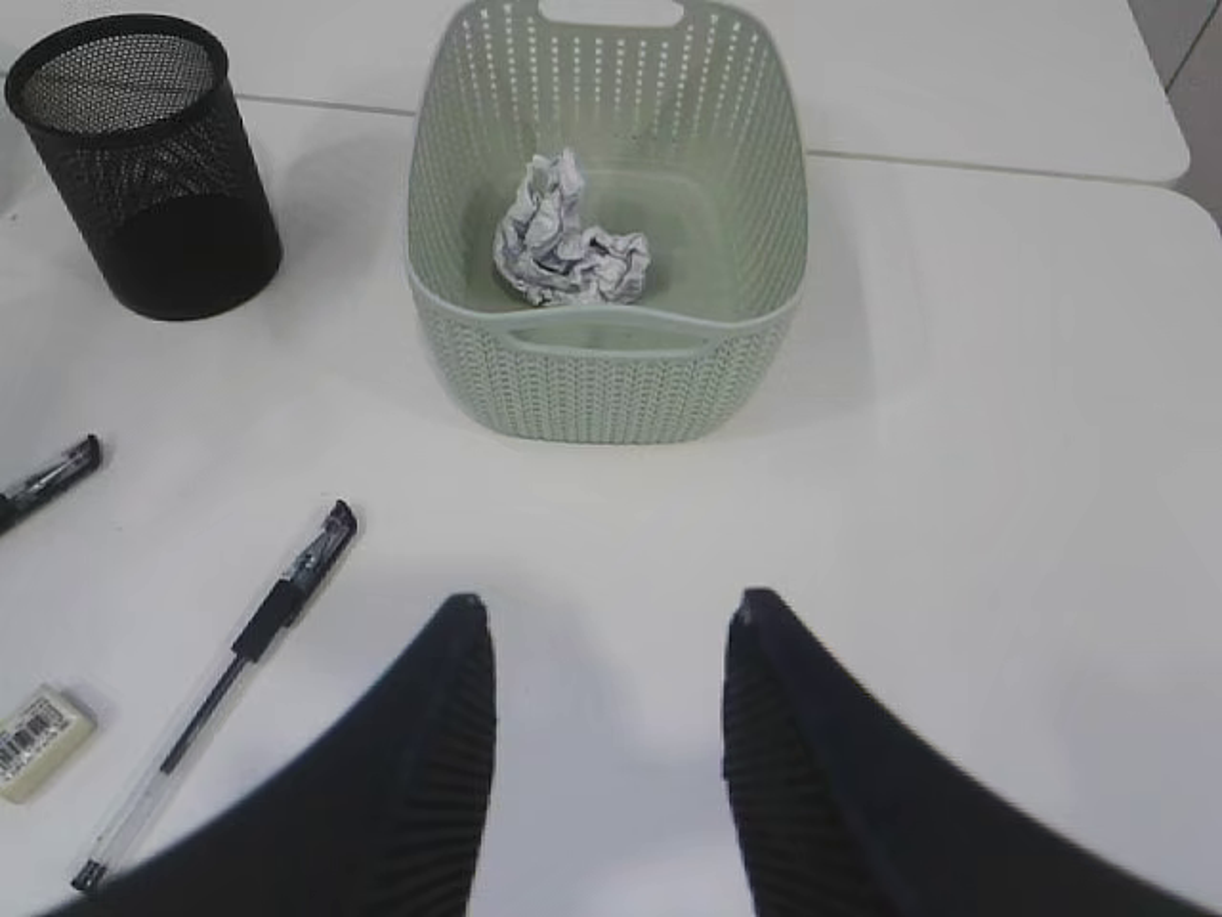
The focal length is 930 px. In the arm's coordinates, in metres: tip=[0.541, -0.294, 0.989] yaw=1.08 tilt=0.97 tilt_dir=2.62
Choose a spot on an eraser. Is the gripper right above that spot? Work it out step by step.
Eraser: pixel (41, 736)
Going straight down, the gripper lands at: (571, 841)
Offset right in the picture ≈ -0.173 m
Offset up in the picture ≈ 0.033 m
Picture right, in the arm's axes = (cos(yaw), sin(yaw)) = (cos(1.08), sin(1.08)) = (0.471, 0.882)
Picture up, in the arm's axes = (-sin(yaw), cos(yaw)) = (-0.882, 0.471)
Move = offset right × picture right + offset up × picture up = -0.173 × (0.471, 0.882) + 0.033 × (-0.882, 0.471) = (-0.111, -0.137) m
New position = tip + move = (0.541, -0.294) + (-0.111, -0.137) = (0.430, -0.431) m
Distance to move = √((-0.111)² + (-0.137)²) = 0.176 m
Lined up (within 0.02 m)? 0.176 ≥ 0.02, so no
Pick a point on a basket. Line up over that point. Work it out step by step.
Basket: pixel (613, 373)
Going straight down, the gripper lands at: (571, 841)
Offset right in the picture ≈ 0.014 m
Offset up in the picture ≈ 0.147 m
Picture right, in the arm's axes = (cos(yaw), sin(yaw)) = (cos(1.08), sin(1.08)) = (0.471, 0.882)
Picture up, in the arm's axes = (-sin(yaw), cos(yaw)) = (-0.882, 0.471)
Move = offset right × picture right + offset up × picture up = 0.014 × (0.471, 0.882) + 0.147 × (-0.882, 0.471) = (-0.123, 0.082) m
New position = tip + move = (0.541, -0.294) + (-0.123, 0.082) = (0.418, -0.212) m
Distance to move = √((-0.123)² + 0.082²) = 0.148 m
Already lined up (within 0.02 m)? 0.148 ≥ 0.02, so no
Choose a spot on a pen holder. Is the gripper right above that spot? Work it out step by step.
Pen holder: pixel (144, 165)
Going straight down, the gripper lands at: (571, 841)
Offset right in the picture ≈ -0.165 m
Offset up in the picture ≈ 0.235 m
Picture right, in the arm's axes = (cos(yaw), sin(yaw)) = (cos(1.08), sin(1.08)) = (0.471, 0.882)
Picture up, in the arm's axes = (-sin(yaw), cos(yaw)) = (-0.882, 0.471)
Move = offset right × picture right + offset up × picture up = -0.165 × (0.471, 0.882) + 0.235 × (-0.882, 0.471) = (-0.285, -0.035) m
New position = tip + move = (0.541, -0.294) + (-0.285, -0.035) = (0.256, -0.329) m
Distance to move = √((-0.285)² + (-0.035)²) = 0.287 m
Lined up (within 0.02 m)? 0.287 ≥ 0.02, so no
